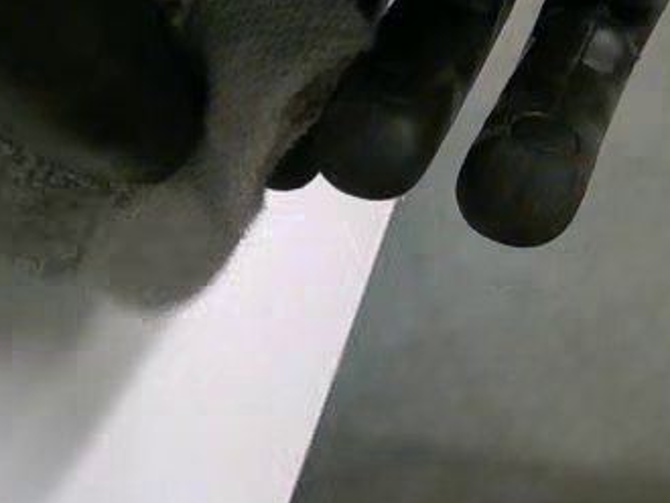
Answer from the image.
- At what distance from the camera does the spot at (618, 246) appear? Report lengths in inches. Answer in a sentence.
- The distance between the lens and the spot at (618, 246) is 27.5 inches.
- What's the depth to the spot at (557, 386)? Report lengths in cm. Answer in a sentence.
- The z-distance from the camera to the spot at (557, 386) is 79.1 centimetres.
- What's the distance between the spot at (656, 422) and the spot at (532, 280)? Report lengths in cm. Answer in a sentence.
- A string stretched from the spot at (656, 422) to the spot at (532, 280) would measure 19.5 centimetres.
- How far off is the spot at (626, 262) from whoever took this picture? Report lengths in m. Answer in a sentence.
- The distance between the lens and the spot at (626, 262) is 0.705 metres.
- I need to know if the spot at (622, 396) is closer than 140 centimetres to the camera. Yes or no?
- Yes.
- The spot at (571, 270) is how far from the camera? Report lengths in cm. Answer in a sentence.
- The spot at (571, 270) lies at roughly 72.1 centimetres from the camera.
